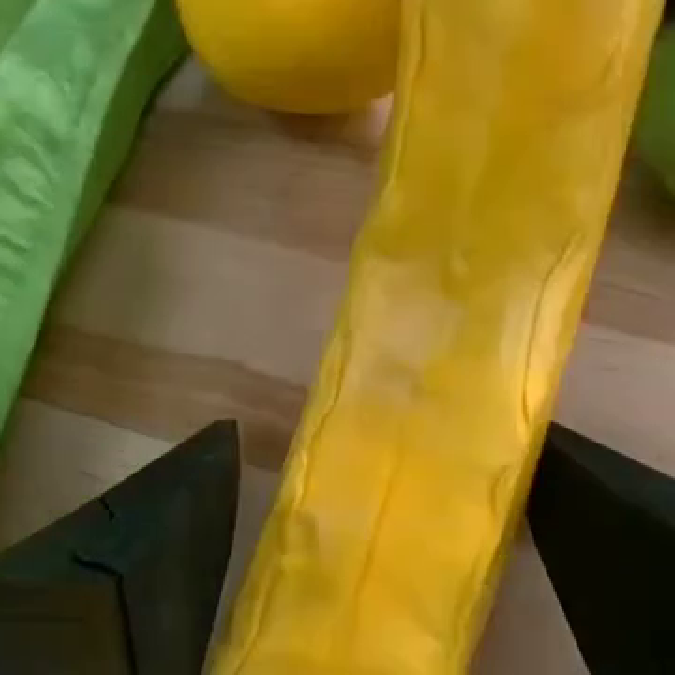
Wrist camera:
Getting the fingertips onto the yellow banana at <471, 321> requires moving 0.9 cm to the right, 2.9 cm up and 1.7 cm back.
